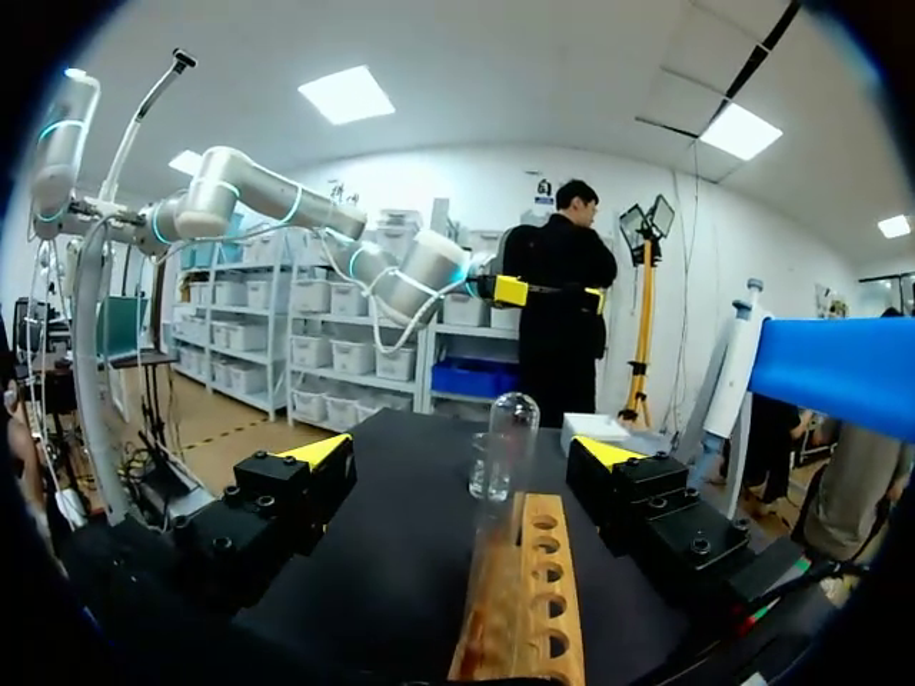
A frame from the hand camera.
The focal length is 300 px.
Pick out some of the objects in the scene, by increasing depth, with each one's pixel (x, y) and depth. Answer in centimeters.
- white box: [606, 429]; 48.9 cm
- blue plastic bin: [456, 376]; 185.0 cm
- white storage bin: [508, 317]; 186.8 cm
- white storage bin: [465, 310]; 194.3 cm
- white storage bin: [479, 240]; 195.3 cm
- white storage bin: [308, 295]; 204.5 cm
- white storage bin: [401, 365]; 204.7 cm
- white storage bin: [342, 412]; 205.4 cm
- white storage bin: [349, 358]; 206.4 cm
- white storage bin: [395, 240]; 206.5 cm
- white storage bin: [346, 299]; 207.9 cm
- white storage bin: [315, 352]; 208.5 cm
- white box: [308, 406]; 210.9 cm
- white storage bin: [225, 292]; 235.9 cm
- white storage bin: [219, 329]; 238.2 cm
- white storage bin: [248, 379]; 239.1 cm
- white storage bin: [220, 369]; 242.6 cm
- white storage bin: [250, 336]; 243.3 cm

